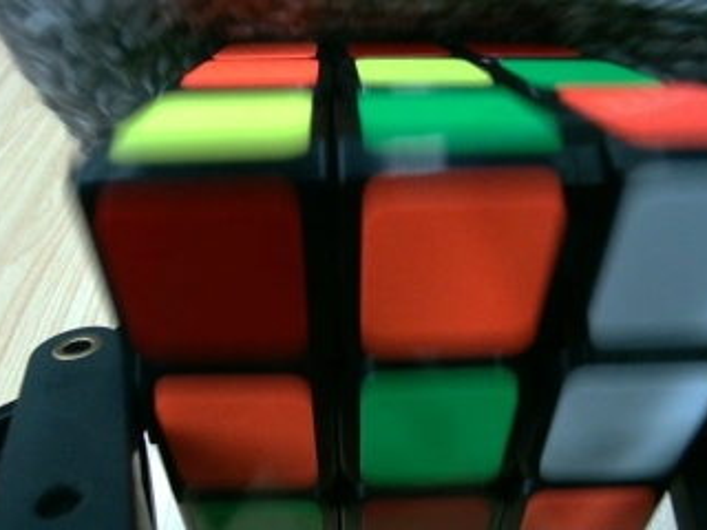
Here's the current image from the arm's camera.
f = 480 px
distance camera the point at [49, 321]
(in centimetres)

22.0 centimeters

How far off is the puzzle cube at [436, 274] from whoever took this picture? (in centimetres)

5.2 centimeters

Depth to the point at [365, 396], please. (in centimetres)

6.1 centimeters

Please verify whether the lens is less than 17 centimeters from the point at [109, 338]. Return a boolean.

true

Depth to the point at [555, 383], please. (in centimetres)

6.0 centimeters

I need to know: is the point at [542, 378] over 13 centimeters from the camera? Return a boolean.

false

